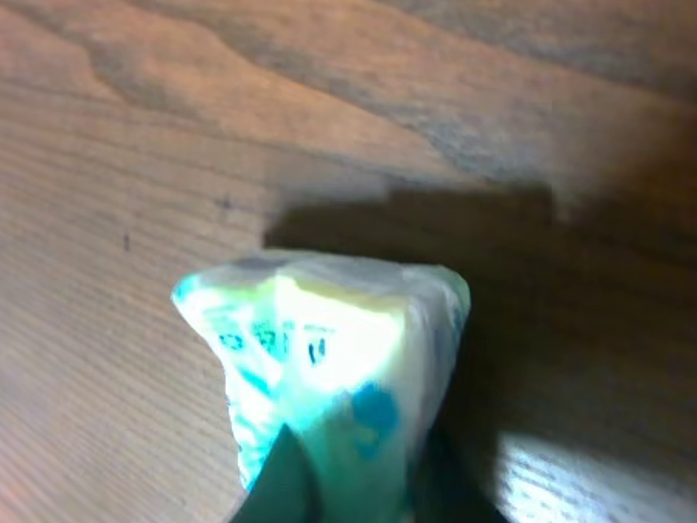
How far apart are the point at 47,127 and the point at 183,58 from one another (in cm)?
5.7

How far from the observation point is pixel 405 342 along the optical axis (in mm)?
71

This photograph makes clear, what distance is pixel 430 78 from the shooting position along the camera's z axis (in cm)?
8.5

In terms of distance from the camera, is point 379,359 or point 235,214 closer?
point 379,359

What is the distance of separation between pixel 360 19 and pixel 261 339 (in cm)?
5.9

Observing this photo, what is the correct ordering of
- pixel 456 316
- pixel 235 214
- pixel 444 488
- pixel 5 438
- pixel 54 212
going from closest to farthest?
pixel 444 488 < pixel 456 316 < pixel 235 214 < pixel 54 212 < pixel 5 438

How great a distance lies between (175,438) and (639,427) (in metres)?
0.118

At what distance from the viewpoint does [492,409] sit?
0.308 feet

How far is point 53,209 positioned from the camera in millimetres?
148

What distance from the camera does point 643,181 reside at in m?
0.074

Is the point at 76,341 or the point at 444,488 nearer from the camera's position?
the point at 444,488

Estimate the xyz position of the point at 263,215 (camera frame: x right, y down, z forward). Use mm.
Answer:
(-19, -10, 110)

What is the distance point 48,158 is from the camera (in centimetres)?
14.3

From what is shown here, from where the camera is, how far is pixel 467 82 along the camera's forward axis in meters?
0.082

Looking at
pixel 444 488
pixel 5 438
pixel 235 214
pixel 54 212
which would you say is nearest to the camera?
pixel 444 488

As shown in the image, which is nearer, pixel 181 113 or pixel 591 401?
pixel 591 401

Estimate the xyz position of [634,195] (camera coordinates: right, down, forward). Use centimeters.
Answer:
(4.3, -1.0, 7.5)

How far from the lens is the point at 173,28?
0.360 feet

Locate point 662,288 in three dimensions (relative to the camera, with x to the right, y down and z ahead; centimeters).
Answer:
(4.8, 0.4, 7.6)

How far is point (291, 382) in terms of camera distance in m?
0.079

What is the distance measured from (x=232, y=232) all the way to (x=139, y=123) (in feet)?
0.121

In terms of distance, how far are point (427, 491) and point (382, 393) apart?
0.047 ft

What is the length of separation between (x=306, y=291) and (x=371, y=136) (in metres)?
0.033
